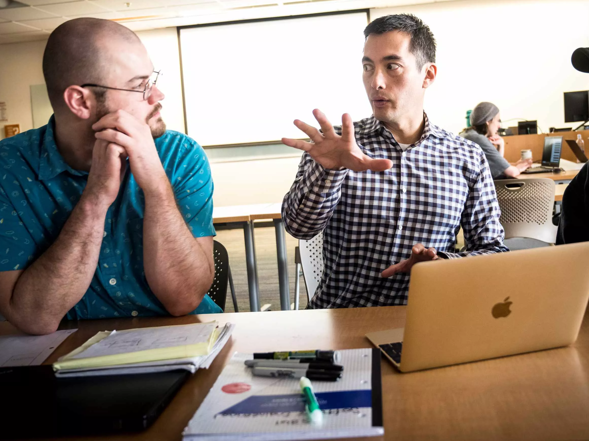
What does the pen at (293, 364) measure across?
0.010 m
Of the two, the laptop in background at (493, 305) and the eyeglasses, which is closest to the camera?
the laptop in background
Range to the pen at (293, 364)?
0.899 m
